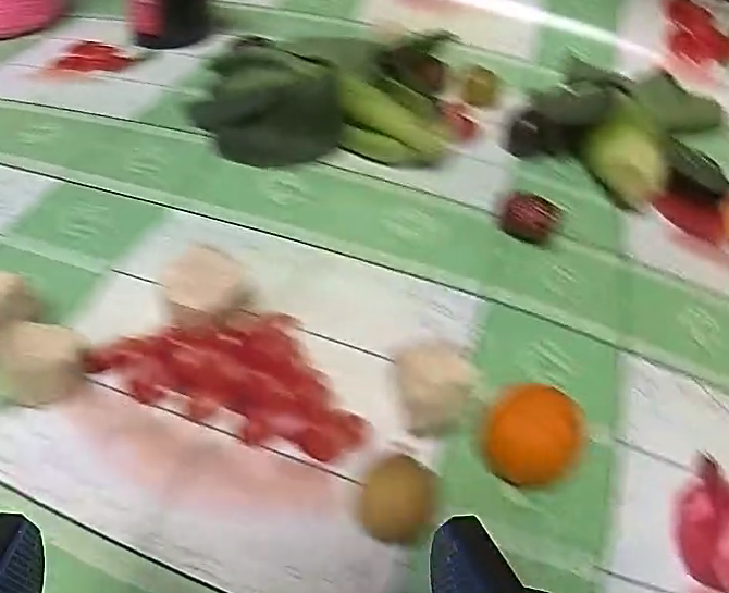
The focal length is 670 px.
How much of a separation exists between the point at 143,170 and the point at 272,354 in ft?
0.422

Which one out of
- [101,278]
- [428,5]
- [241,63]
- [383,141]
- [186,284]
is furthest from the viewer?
[428,5]

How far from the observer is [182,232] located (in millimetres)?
264

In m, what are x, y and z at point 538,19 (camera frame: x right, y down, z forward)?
(0.135, -0.204, 0.457)

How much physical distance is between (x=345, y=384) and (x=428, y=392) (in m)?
0.036

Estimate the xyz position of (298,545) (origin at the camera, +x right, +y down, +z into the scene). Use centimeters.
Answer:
(-1.6, 6.7, 17.2)

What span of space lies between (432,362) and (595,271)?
0.122 m

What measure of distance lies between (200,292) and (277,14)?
332 mm

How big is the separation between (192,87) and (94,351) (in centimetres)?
20.7

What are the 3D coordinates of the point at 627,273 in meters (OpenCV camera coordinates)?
(0.118, -0.012, 0.284)

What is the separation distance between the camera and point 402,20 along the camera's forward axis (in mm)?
468

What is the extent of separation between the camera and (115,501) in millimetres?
173

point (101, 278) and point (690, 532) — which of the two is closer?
point (690, 532)

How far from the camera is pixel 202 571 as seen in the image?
16.1 cm

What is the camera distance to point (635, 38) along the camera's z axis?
17.45 inches

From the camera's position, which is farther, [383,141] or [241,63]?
[241,63]

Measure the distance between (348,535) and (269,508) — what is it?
2.4 centimetres

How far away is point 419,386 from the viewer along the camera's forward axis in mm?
190

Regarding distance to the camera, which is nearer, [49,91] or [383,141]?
[383,141]

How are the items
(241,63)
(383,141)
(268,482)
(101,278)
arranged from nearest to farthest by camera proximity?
(268,482), (101,278), (383,141), (241,63)

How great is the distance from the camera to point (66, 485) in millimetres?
173

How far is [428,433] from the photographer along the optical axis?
8.08 inches

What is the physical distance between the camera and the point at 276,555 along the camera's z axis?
169 millimetres
